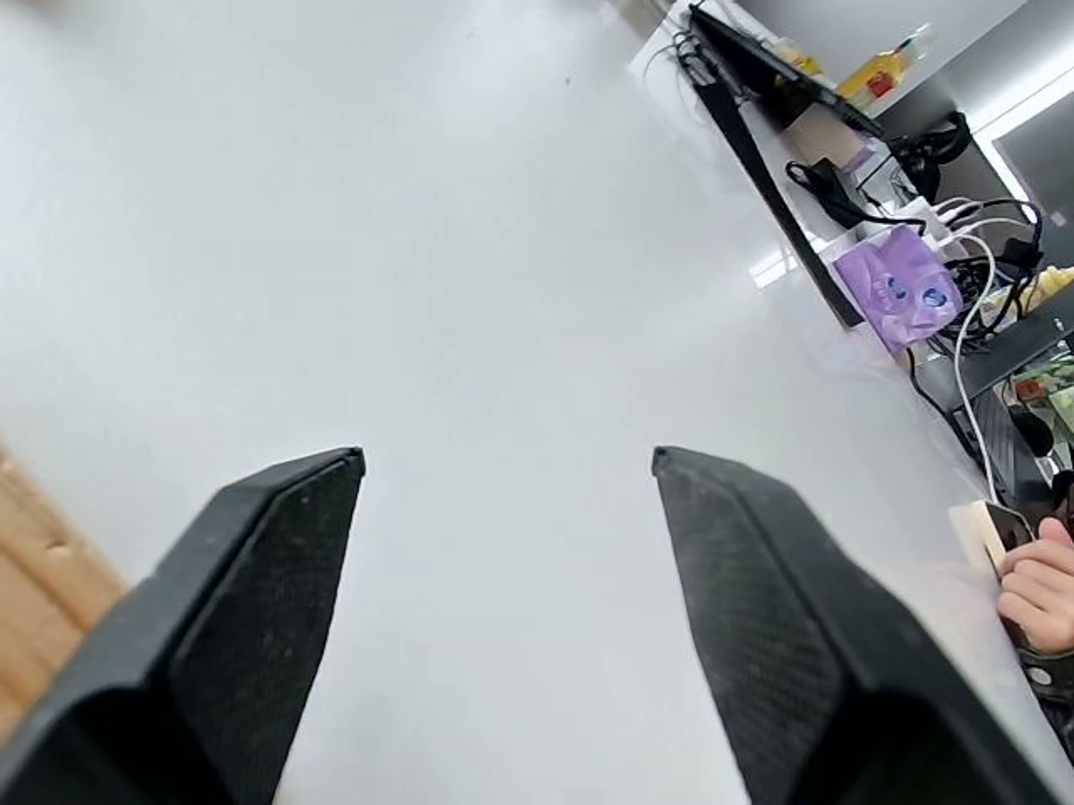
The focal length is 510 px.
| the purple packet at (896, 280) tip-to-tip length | 11.7 cm. |
